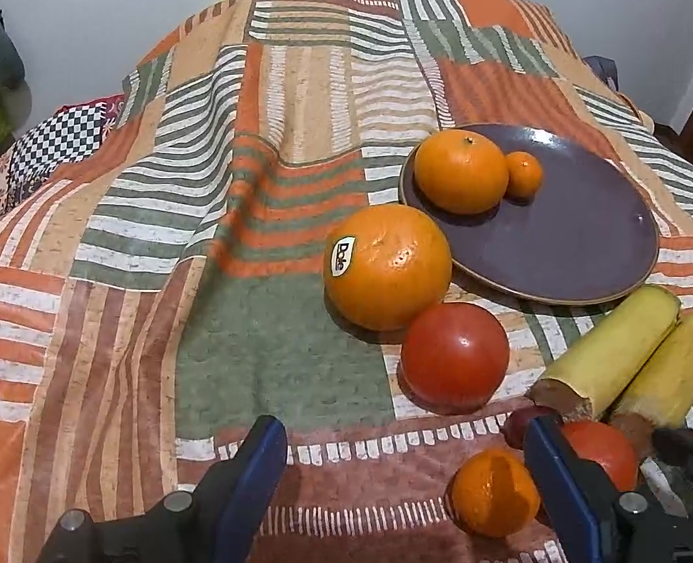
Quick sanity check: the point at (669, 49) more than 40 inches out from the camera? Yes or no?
Yes.
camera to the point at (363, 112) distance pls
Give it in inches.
Roughly 13.5 inches.
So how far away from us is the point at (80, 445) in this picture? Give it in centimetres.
Roughly 17.2 centimetres.
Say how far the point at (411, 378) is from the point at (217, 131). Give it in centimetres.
Roughly 26.2 centimetres.
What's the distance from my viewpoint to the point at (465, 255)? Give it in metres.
Roughly 0.230 metres.
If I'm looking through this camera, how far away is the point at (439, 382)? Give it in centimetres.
Roughly 16.2 centimetres.
